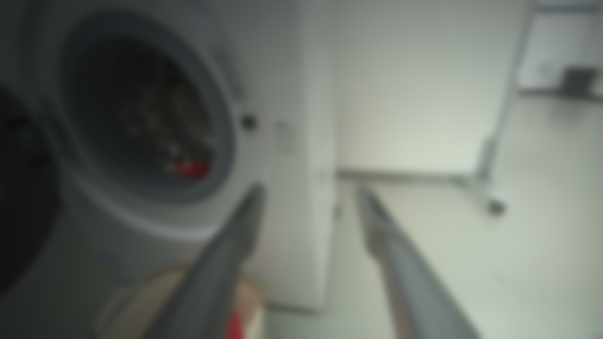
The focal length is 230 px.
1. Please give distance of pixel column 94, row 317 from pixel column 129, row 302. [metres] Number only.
0.085
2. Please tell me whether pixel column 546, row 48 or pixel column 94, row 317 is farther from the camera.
pixel column 546, row 48
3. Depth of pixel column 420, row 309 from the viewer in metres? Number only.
0.060
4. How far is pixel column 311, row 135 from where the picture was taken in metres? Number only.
0.344
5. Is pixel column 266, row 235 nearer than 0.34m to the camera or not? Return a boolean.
false
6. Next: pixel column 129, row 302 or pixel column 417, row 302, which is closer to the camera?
pixel column 417, row 302
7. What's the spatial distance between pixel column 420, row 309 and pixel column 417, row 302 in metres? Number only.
0.002
